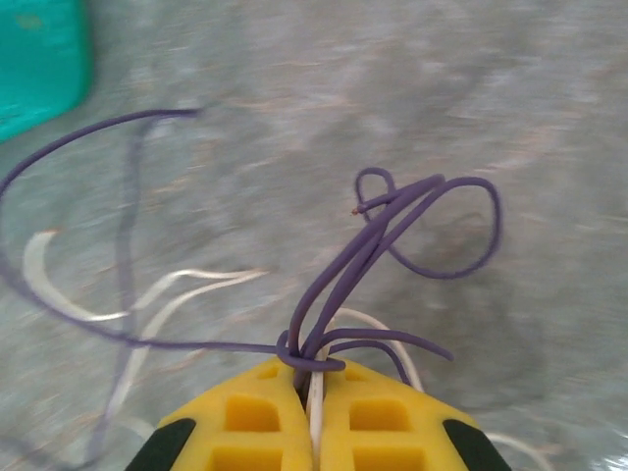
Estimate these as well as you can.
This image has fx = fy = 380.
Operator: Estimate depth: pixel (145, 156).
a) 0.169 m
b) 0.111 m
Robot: a
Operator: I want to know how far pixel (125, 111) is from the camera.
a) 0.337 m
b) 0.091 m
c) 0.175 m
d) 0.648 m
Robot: c
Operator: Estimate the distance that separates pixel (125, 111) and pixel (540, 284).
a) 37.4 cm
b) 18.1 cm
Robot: b
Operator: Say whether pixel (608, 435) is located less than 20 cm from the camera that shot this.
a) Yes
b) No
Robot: a
